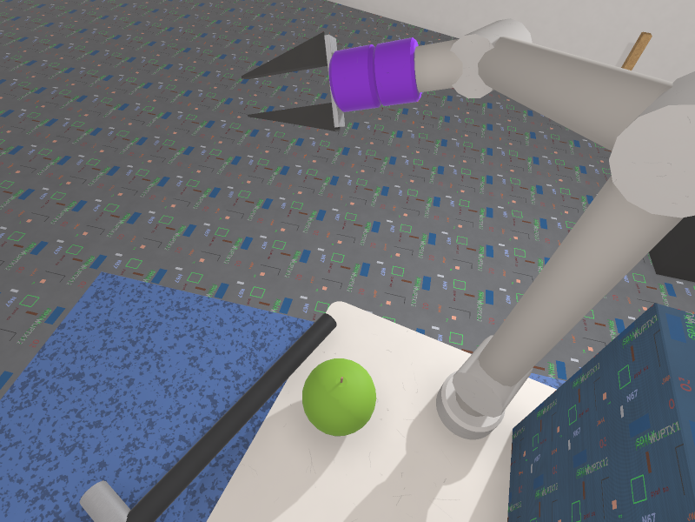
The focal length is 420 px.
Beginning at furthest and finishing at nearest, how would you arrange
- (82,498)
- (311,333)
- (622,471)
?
(311,333), (82,498), (622,471)

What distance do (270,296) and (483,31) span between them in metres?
1.164

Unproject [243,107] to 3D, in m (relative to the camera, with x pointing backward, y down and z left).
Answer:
(-2.169, -0.798, 0.540)

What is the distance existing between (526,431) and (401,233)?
1.242 metres

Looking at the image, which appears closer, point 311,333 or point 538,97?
point 538,97

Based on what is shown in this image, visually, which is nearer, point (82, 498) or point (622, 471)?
point (622, 471)

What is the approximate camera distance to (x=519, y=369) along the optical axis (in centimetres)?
38.1

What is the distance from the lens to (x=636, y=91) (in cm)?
23.2

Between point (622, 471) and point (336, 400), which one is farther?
point (336, 400)

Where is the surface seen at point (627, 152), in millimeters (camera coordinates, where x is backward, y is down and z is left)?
(-214, -55, -144)

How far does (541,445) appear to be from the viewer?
0.414 metres

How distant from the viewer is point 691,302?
1.553m

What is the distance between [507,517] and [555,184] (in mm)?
1817

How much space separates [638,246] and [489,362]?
0.627 ft

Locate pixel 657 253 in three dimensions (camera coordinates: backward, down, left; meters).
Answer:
(-1.647, -0.029, -1.223)

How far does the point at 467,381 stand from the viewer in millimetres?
426

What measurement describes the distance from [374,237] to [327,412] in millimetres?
1241

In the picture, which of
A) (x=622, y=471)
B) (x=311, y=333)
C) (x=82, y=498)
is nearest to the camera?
(x=622, y=471)

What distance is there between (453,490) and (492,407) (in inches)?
4.51

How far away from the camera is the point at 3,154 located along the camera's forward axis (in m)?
1.791

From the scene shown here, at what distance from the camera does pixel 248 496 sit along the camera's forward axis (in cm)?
43.9

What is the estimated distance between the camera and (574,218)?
5.923 ft

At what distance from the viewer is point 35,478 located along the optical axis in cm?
43.6
